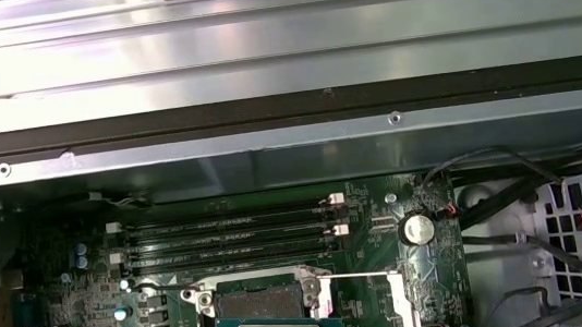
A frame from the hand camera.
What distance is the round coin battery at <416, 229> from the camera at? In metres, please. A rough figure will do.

Approximately 0.29 metres.

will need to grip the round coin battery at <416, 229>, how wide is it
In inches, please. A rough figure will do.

I'd say 1 inch.

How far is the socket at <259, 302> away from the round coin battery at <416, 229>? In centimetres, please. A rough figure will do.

Roughly 12 centimetres.

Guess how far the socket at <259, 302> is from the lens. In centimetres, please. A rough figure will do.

Roughly 29 centimetres.

